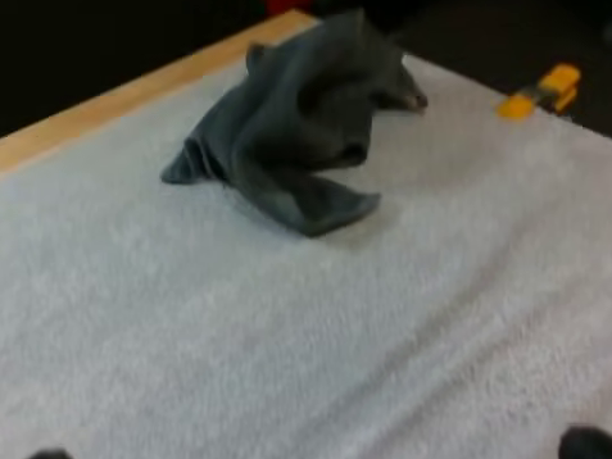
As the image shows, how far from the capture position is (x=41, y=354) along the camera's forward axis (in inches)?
20.75

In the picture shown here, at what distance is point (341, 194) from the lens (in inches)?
25.25

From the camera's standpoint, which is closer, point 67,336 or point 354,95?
point 67,336

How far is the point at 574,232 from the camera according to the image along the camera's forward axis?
0.623 metres

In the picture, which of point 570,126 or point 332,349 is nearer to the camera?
point 332,349

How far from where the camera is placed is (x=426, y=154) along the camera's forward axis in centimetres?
71.3

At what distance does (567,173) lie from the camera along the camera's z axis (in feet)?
2.248

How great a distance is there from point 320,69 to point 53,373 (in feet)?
1.175

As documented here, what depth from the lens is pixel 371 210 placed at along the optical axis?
2.061 feet

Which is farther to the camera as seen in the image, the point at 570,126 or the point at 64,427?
the point at 570,126

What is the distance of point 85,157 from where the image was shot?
2.358 ft

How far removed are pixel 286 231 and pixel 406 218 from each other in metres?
0.099

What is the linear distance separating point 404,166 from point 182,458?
346mm

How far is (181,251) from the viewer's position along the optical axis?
2.008ft

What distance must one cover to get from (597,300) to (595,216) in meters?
0.102

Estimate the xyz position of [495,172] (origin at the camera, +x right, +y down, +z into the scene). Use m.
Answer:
(0.165, -0.049, 0.689)

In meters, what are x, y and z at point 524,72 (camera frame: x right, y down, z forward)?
(0.230, -0.166, 0.844)

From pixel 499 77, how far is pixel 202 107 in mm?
314

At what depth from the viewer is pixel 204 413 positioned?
48.9 cm

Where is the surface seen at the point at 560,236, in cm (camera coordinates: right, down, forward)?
(19.8, 0.6, 61.9)

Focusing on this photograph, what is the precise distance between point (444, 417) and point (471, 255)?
0.157m
